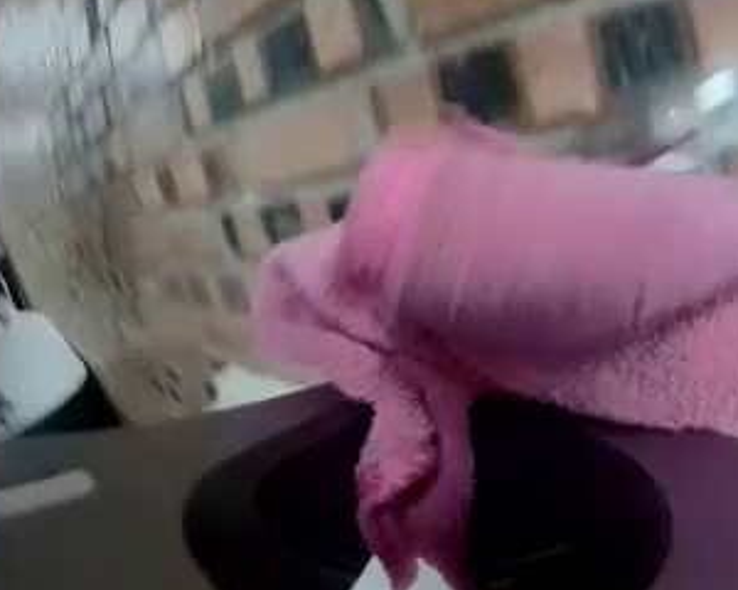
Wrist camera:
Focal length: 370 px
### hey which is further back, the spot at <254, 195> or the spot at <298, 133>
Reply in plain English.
Probably the spot at <254, 195>.

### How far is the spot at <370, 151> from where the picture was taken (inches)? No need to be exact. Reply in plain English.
It's about 8 inches away.

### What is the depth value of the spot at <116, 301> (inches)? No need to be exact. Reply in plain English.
26 inches, roughly.

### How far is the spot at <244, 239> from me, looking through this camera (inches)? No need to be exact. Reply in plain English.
Close to 12 inches.

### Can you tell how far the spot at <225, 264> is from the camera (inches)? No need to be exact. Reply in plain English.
Around 14 inches.

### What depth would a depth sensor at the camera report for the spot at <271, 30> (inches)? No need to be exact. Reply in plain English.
About 8 inches from the camera.

